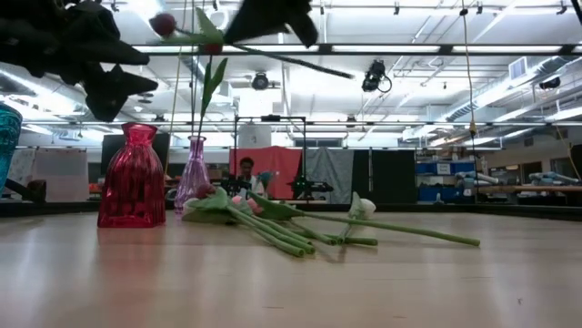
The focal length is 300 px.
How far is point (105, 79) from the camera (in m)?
0.388
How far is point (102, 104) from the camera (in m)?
0.392
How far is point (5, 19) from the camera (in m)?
0.343
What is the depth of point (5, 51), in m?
0.343
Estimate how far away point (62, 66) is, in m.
0.349
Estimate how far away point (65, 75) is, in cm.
35.7
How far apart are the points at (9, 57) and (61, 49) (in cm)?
7.0
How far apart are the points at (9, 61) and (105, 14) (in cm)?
12.5
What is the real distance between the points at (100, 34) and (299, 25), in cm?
24.4
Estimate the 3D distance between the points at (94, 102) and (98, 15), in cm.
11.2
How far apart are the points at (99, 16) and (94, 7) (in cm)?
1.1
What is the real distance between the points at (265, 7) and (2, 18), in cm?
30.6
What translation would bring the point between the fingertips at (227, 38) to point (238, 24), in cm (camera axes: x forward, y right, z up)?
-1.7, 1.6, 1.0
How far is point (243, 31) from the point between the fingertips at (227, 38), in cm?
2.7
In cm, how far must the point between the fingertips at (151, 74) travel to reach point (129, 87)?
3.8
